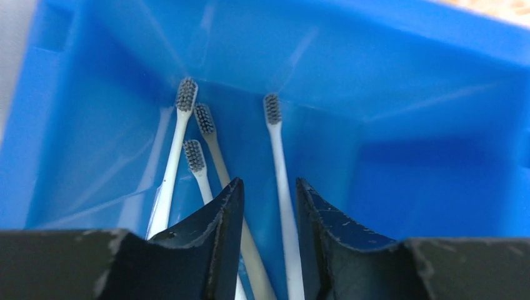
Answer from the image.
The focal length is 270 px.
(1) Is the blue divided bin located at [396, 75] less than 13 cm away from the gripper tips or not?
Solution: yes
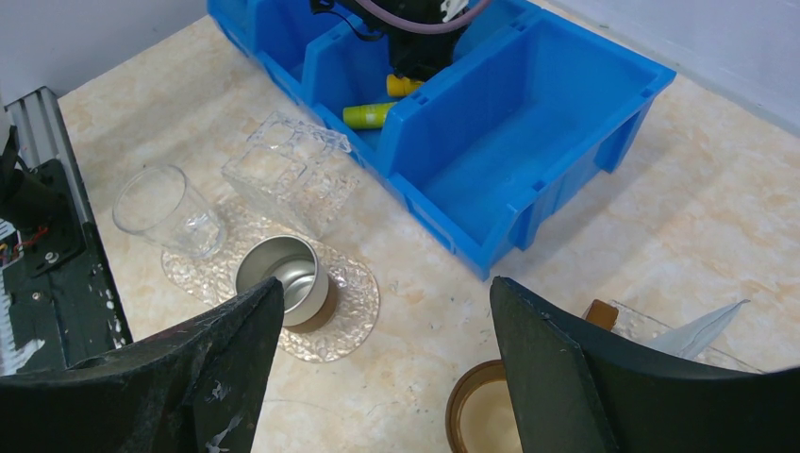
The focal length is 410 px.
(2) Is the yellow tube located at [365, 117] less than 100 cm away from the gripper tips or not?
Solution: yes
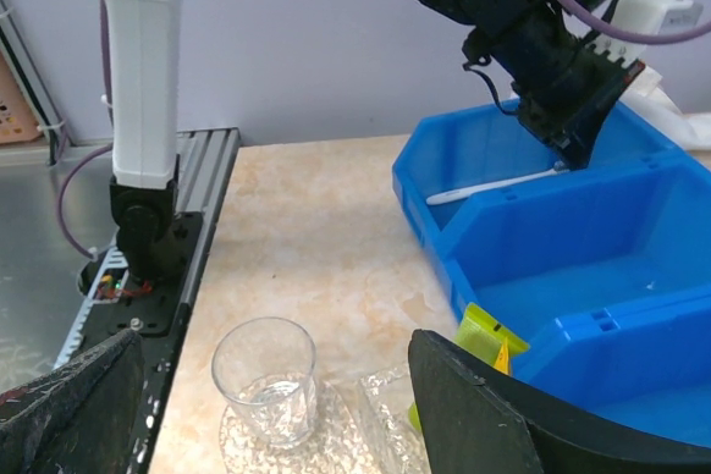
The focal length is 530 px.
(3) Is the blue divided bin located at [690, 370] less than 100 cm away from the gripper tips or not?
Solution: yes
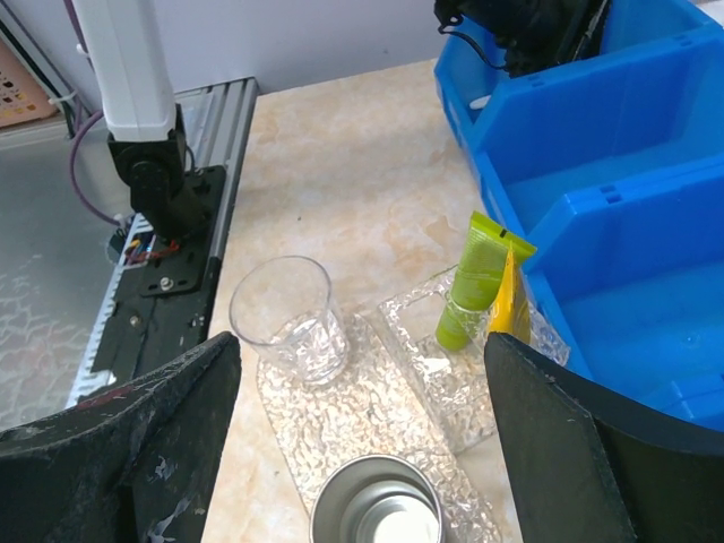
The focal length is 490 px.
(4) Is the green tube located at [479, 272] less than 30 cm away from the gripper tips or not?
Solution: yes
